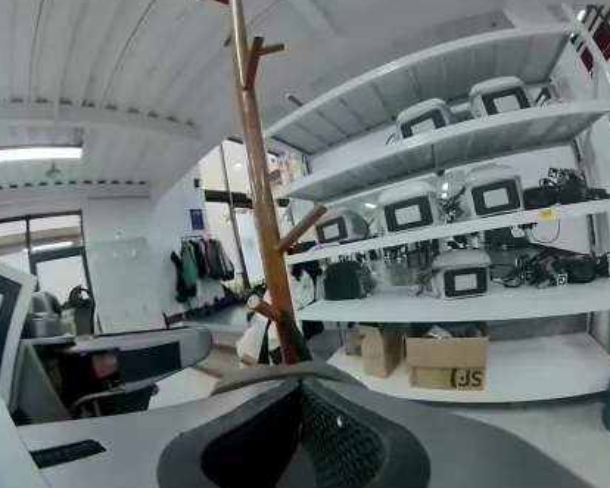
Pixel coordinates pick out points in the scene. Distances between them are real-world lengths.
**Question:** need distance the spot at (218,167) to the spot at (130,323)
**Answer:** I'd say 411.1 cm.

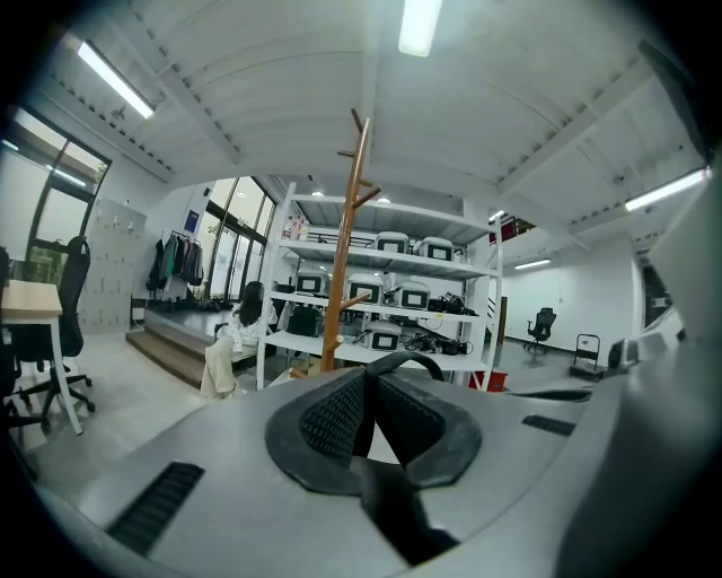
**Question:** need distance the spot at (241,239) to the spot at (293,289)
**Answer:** I'd say 512.1 cm.

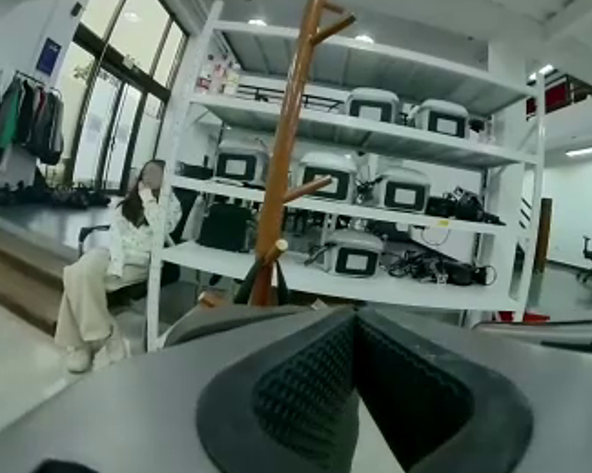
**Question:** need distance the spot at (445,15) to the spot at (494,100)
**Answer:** I'd say 86.8 cm.

